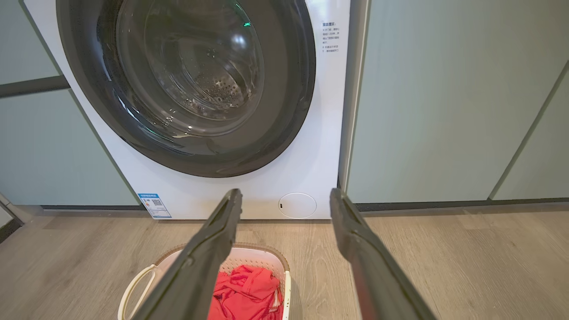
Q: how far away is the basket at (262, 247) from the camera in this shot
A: Around 0.476 meters.
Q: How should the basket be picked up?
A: Grip it firmly by its handle or rim and lift it slowly, keeping it level so nothing falls out.
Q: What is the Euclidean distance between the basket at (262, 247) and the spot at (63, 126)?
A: Roughly 0.602 meters in a straight line.
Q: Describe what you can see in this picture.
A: A white front-loading washing machine with a dark round door stands between pale green-grey cabinets, with a basket of red cloth on the wood-look floor in front of it and two gripper fingers at the bottom.
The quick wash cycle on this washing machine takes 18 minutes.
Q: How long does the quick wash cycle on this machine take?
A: The quick wash cycle takes 18 minutes.
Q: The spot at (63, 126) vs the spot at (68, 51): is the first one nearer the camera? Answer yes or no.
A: no
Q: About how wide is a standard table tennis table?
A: A standard table tennis table is about 1.5 metres wide.
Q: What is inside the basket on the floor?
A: Red cloth
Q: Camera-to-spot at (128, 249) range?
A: It's roughly 0.686 meters from the lens.
